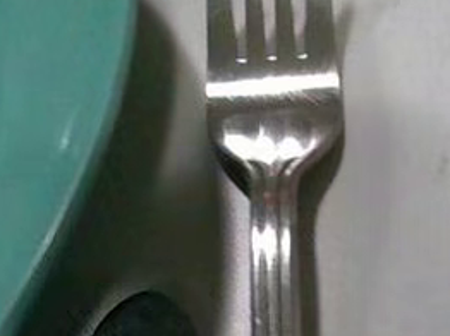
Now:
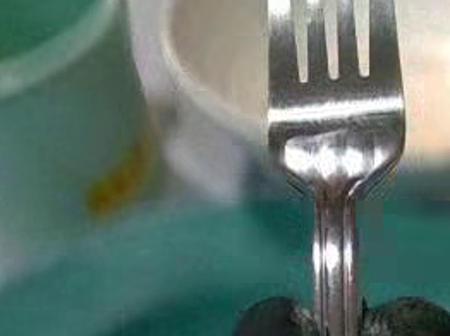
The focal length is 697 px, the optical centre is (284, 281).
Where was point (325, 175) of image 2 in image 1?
moved
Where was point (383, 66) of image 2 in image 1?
moved
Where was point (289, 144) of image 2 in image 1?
moved
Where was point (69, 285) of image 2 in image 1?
out of view
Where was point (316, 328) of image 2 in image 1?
on the gripper
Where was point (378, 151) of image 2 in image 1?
moved
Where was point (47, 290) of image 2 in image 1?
out of view
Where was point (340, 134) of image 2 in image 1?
moved
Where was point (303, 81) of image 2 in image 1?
moved
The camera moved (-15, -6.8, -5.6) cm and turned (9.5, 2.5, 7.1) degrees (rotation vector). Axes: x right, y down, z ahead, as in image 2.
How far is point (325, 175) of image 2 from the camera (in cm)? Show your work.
In image 1: it moved, so can't triangulate
Estimated depth ≈ 11.6 cm
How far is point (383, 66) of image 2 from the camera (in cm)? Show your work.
In image 1: it moved, so can't triangulate
Estimated depth ≈ 12.6 cm
